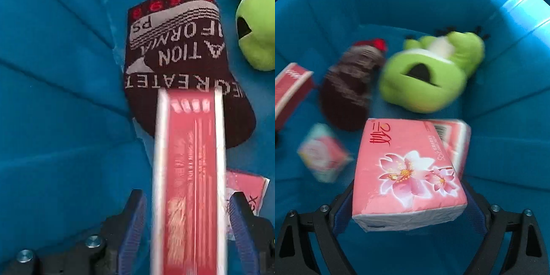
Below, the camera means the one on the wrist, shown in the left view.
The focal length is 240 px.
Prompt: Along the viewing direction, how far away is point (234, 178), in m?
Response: 0.192 meters

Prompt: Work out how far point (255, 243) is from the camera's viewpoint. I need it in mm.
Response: 68 millimeters

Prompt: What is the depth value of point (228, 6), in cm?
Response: 20.9 centimeters

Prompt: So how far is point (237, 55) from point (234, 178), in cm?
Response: 11.9 centimeters

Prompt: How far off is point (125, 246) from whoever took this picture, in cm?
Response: 7.8 centimeters

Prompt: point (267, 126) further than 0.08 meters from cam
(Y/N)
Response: Y

